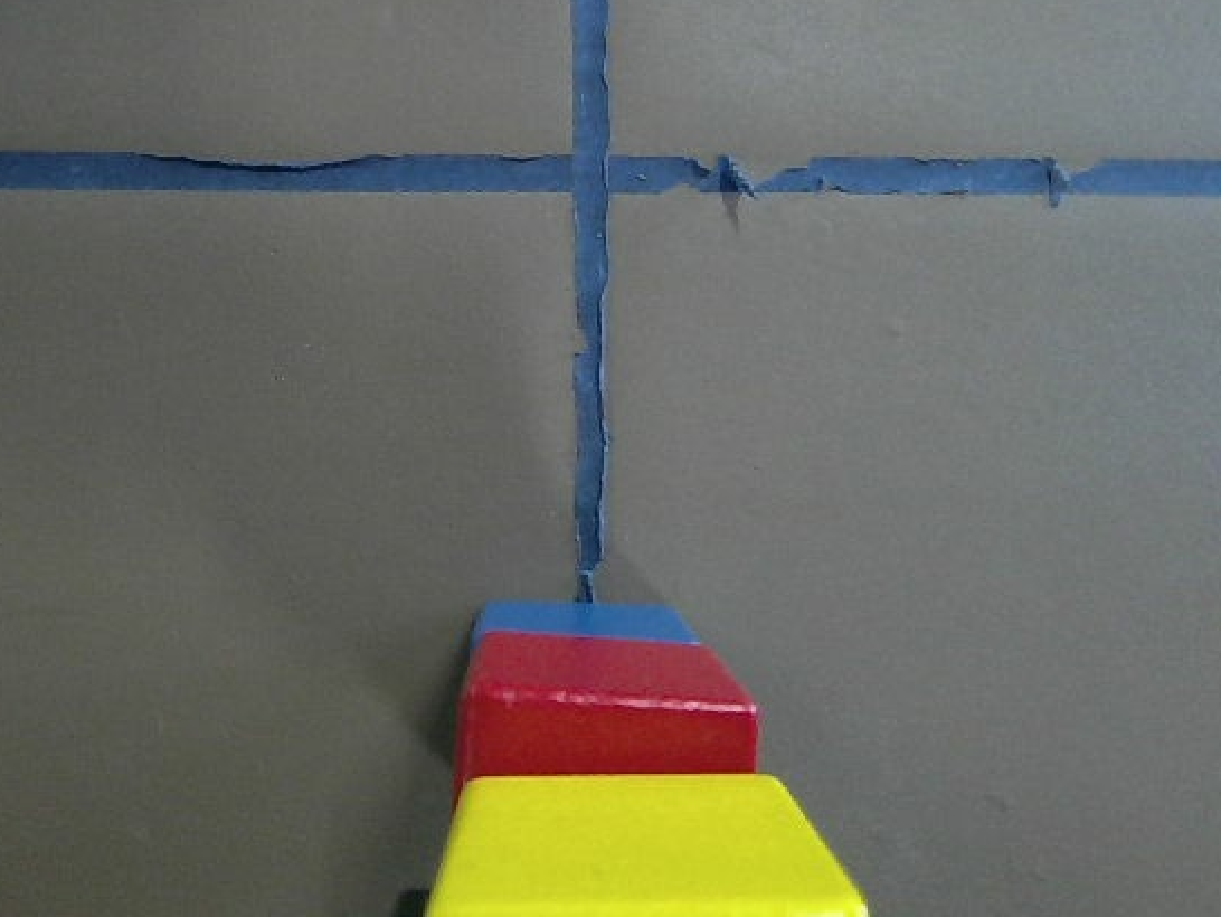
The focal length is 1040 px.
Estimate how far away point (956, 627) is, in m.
0.28
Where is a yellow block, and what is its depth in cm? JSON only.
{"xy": [553, 844], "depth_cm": 14.5}
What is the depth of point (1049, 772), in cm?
27.7
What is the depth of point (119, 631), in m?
0.27
